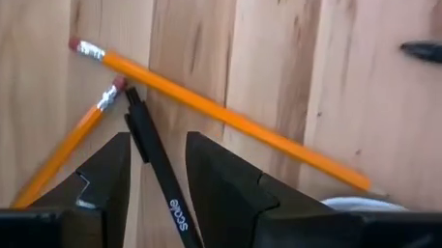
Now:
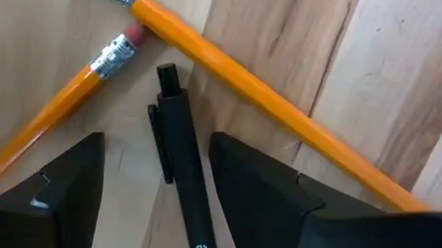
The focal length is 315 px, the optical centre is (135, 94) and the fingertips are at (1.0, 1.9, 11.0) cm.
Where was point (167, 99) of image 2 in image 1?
[134, 108]
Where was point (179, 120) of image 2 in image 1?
[143, 120]
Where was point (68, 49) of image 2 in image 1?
[72, 94]
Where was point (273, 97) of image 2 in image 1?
[197, 97]
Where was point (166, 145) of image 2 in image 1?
[139, 138]
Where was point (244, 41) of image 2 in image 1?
[174, 67]
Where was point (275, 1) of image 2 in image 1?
[186, 40]
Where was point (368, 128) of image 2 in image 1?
[263, 107]
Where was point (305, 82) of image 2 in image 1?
[216, 82]
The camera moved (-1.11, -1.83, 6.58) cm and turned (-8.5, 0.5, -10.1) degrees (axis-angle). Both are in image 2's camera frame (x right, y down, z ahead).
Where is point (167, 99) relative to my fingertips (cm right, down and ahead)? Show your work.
Same point in image 1: (134, 108)
Lens distortion: small
With the camera's turn undone = (134, 108) rotated by (8.5, -0.5, 10.1) degrees = (133, 61)
Disparity in y = 61 - 99 = -38 px
Pixels from centre = 61 - 94 = -33 px
Depth = (focal length × move down - pixels from centre × move ahead) / disparity = (315 × (-1.83) - (-33) × 6.58) / (-38) = (-576.45 - (-217.14)) / (-38) = -359.31 / (-38) = 9.5 cm
Right of the camera = (x - centre x) × depth / focal length = (167 - 135) × 9.5 / 315 = 1.0 cm
Down from the camera = (y - centre y) × depth / focal length = (99 - 94) × 9.5 / 315 = 0.2 cm
From the fingertips = (right, down, depth) - fingertips = (1.0, 0.2, 9.5) - (1.0, 1.9, 11.0) = (0.0, -1.7, -1.5) cm
Is that point where the fingertips would close? no
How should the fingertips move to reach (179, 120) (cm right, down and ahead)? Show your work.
Same point in image 1: (143, 120)
Lens distortion: small
With the camera's turn undone = (143, 120) rotated by (8.5, -0.5, 10.1) degrees = (140, 74)
Disparity in y = 74 - 120 = -46 px
Pixels from centre = 74 - 94 = -20 px
Depth = (focal length × move down - pixels from centre × move ahead) / disparity = (315 × (-1.83) - (-20) × 6.58) / (-46) = (-576.45 - (-131.6)) / (-46) = -444.85 / (-46) = 9.7 cm
Right of the camera = (x - centre x) × depth / focal length = (179 - 135) × 9.7 / 315 = 1.4 cm
Down from the camera = (y - centre y) × depth / focal length = (120 - 94) × 9.7 / 315 = 0.8 cm
From the fingertips = (right, down, depth) - fingertips = (1.4, 0.8, 9.7) - (1.0, 1.9, 11.0) = (0.4, -1.1, -1.3) cm
Is that point where the fingertips would close? maybe
